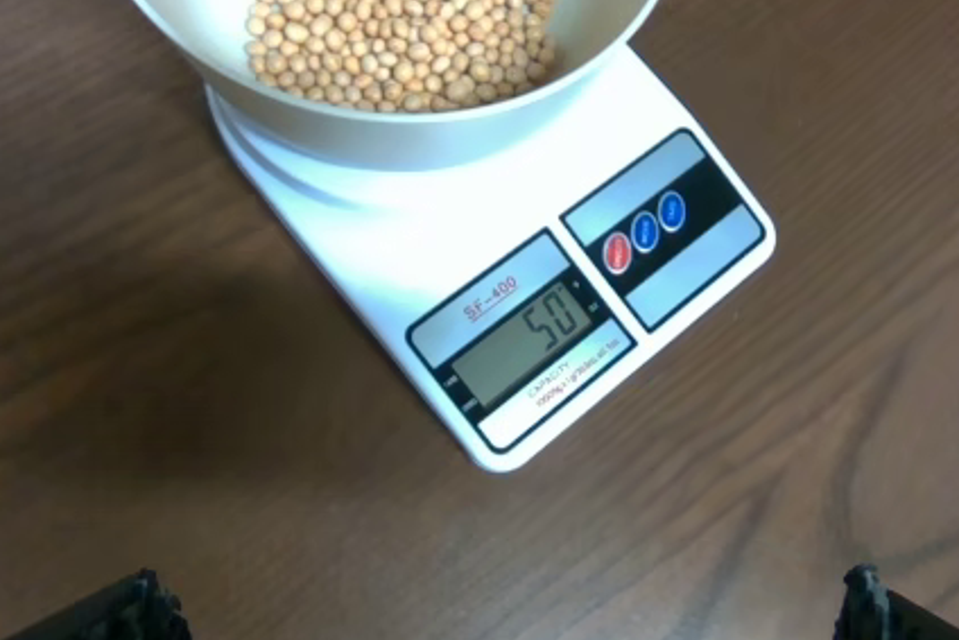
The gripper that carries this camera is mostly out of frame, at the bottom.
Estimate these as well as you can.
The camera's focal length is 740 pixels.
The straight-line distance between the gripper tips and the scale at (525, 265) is 188 mm.
